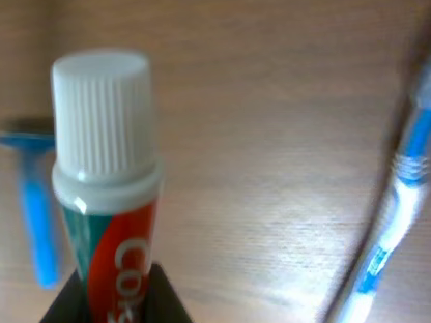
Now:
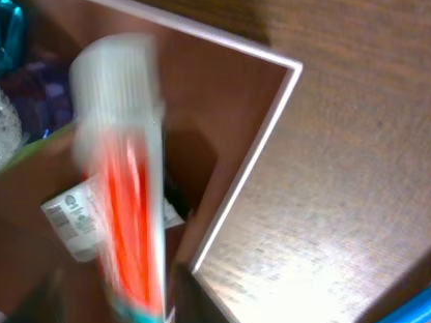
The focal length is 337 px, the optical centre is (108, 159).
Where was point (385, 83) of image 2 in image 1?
out of view
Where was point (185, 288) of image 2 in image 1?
on the gripper
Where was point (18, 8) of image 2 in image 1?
out of view
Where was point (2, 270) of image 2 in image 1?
out of view
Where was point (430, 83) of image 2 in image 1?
out of view
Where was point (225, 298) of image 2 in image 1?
out of view
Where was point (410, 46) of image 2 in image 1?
out of view
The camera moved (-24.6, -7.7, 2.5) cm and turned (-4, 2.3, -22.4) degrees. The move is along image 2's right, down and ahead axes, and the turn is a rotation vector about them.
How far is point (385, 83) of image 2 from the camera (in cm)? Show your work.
In image 1: out of view, so can't triangulate
Depth by eye ≈ 16.9 cm
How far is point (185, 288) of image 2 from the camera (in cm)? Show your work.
In image 1: it moves with the camera, so can't triangulate
Depth by eye ≈ 7.6 cm
